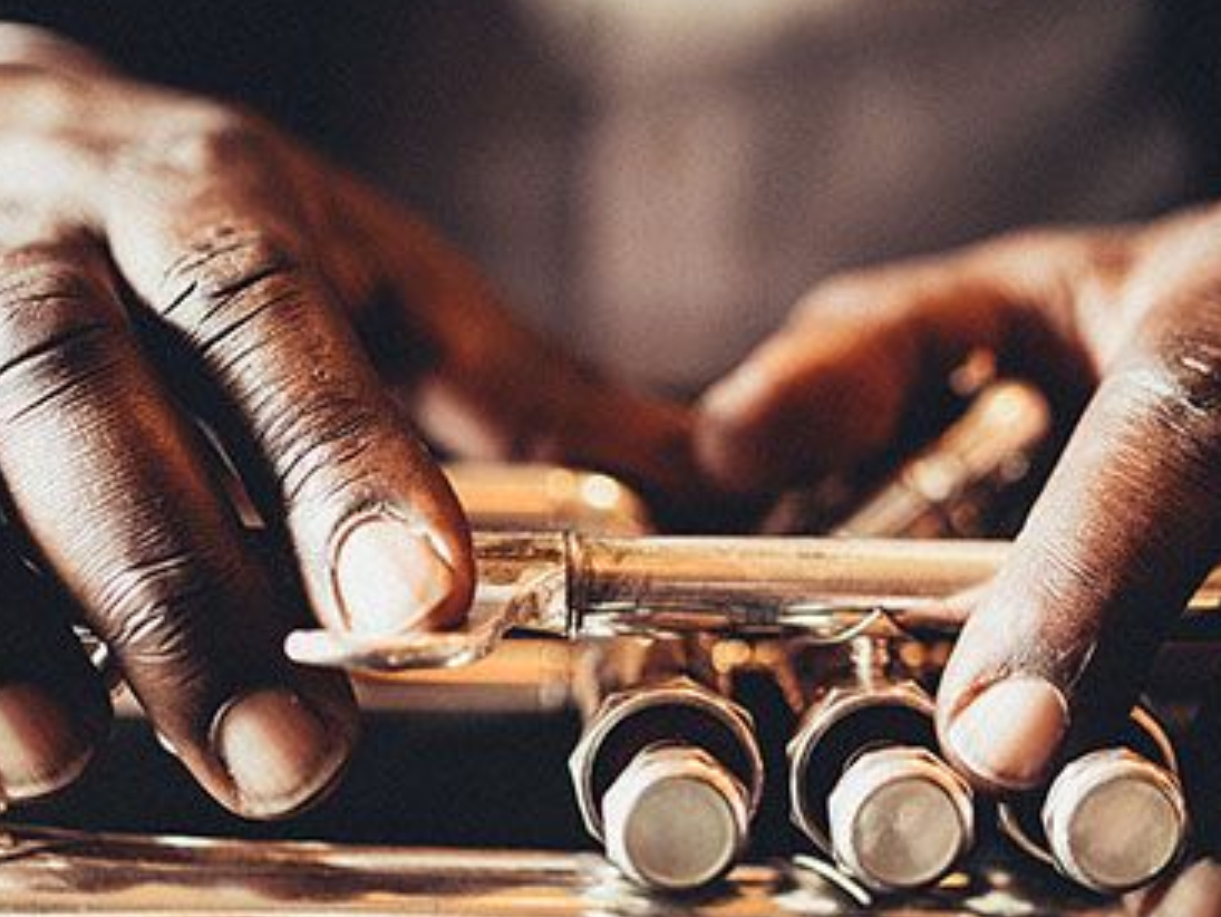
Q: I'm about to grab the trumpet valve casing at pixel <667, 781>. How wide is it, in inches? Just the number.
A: 0.8
